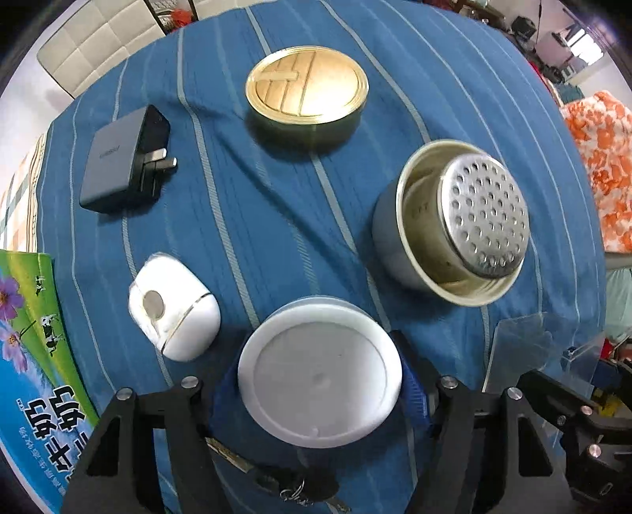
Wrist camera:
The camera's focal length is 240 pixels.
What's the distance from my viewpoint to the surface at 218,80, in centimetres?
Somewhere near 11.1 cm.
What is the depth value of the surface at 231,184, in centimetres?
11.5 cm from the camera.
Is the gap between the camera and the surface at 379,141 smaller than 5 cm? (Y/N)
N
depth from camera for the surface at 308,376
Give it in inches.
Looks like 3.3 in.
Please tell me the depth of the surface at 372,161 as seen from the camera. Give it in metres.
Somewhere near 0.116 m.
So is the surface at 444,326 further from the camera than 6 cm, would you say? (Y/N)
Y
